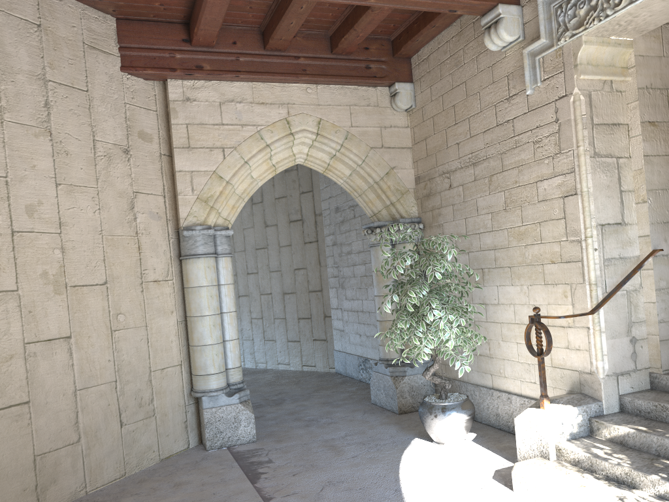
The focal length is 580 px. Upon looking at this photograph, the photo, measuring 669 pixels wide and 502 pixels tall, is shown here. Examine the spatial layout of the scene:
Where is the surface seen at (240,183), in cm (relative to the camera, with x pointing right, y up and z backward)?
(-79, 79, -483)

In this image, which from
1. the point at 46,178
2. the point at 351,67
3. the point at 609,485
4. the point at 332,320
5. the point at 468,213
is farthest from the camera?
the point at 332,320

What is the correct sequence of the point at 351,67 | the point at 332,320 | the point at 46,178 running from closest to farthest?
the point at 46,178
the point at 351,67
the point at 332,320

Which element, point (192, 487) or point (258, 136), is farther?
point (258, 136)

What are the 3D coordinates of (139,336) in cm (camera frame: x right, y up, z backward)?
(-144, -43, -427)

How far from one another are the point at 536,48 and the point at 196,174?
264 cm

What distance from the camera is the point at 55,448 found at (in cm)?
360

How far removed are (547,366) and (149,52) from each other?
3.68 m

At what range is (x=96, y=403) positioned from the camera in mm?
3896

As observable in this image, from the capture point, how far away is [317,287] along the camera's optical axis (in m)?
7.80

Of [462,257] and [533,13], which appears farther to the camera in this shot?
[462,257]

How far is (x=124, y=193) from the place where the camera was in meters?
4.26

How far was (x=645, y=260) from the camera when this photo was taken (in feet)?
11.2

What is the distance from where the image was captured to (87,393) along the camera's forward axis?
3836mm

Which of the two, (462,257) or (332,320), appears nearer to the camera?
(462,257)

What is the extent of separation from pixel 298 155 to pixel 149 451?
107 inches

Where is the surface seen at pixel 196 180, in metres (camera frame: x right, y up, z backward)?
(-1.10, 0.77, -4.61)

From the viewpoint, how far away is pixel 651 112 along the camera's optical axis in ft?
11.6

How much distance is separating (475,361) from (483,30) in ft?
8.21

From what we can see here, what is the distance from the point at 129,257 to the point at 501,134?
283 centimetres

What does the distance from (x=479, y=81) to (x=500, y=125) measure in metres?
0.43

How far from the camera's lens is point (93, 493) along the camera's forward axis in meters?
3.78

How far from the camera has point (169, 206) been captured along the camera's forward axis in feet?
15.3
